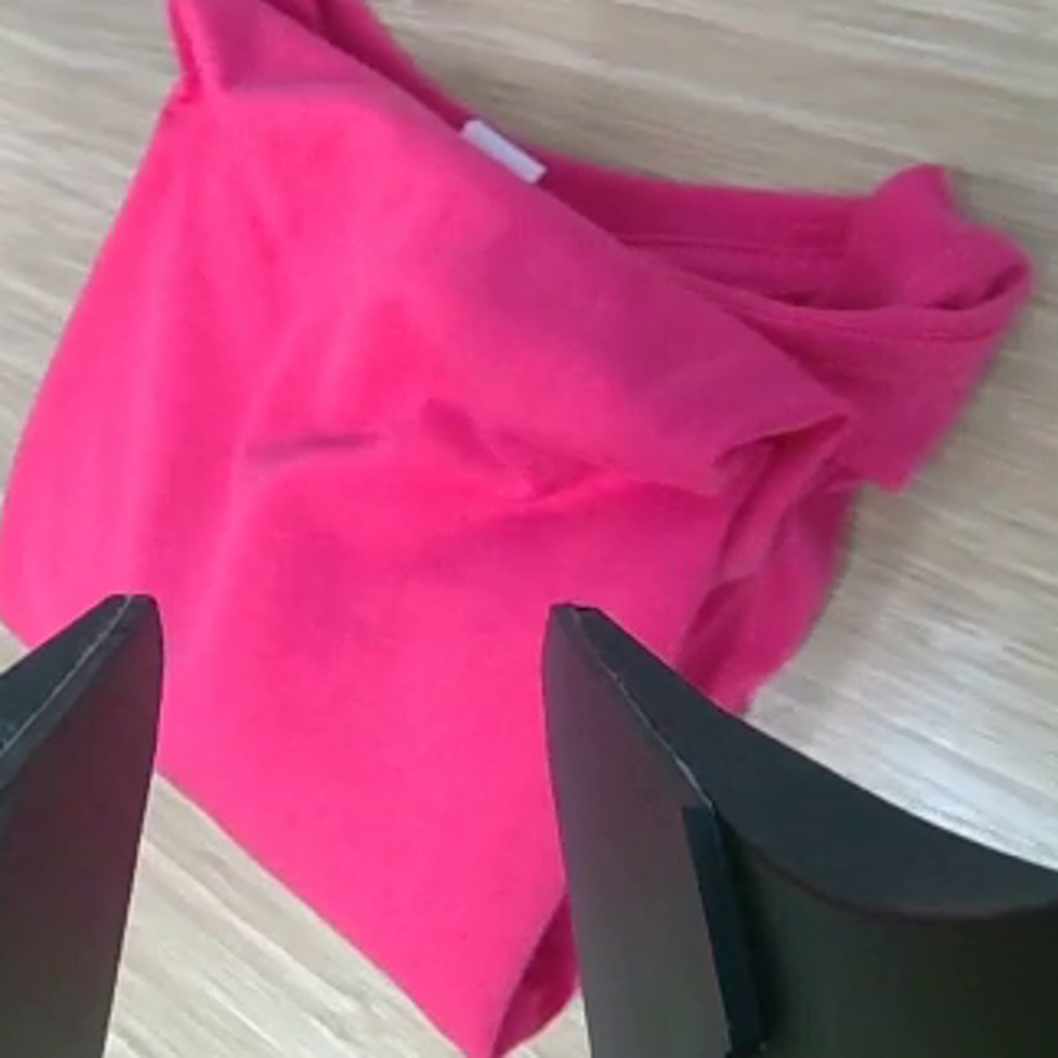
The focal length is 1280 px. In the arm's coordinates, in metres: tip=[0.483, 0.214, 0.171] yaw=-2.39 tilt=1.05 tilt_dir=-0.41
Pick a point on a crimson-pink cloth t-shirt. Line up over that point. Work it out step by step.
Crimson-pink cloth t-shirt: at (403, 380)
Going straight down, the gripper lands at: (680, 597)
Offset right in the image ≈ -0.057 m
Offset up in the image ≈ 0.043 m
Image right, in the arm's axes = (cos(yaw), sin(yaw)) = (cos(-2.39), sin(-2.39)) = (-0.731, -0.683)
Image up, in the arm's axes = (-sin(yaw), cos(yaw)) = (0.683, -0.731)
Move = offset right × image right + offset up × image up = -0.057 × (-0.731, -0.683) + 0.043 × (0.683, -0.731) = (0.071, 0.007) m
Goal = tip + move = (0.483, 0.214) + (0.071, 0.007) = (0.554, 0.221) m
Length of the move = √(0.071² + 0.007²) = 0.071 m
Lined up before the move (within 0.02 m)? 0.071 ≥ 0.02, so no
